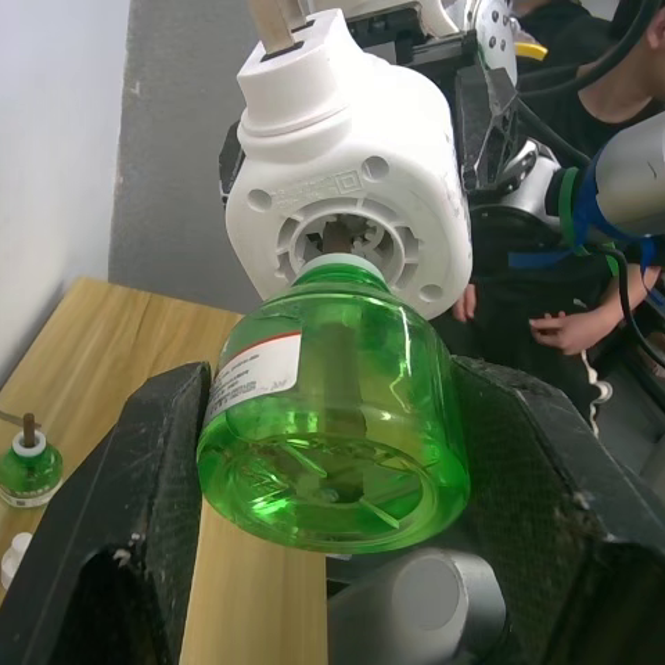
width of the green liquid bottle at pixel (326, 402)? Give it in inches. 1.6 inches.
Give me the depth of the green liquid bottle at pixel (326, 402). Give it in inches. 3.0 inches.
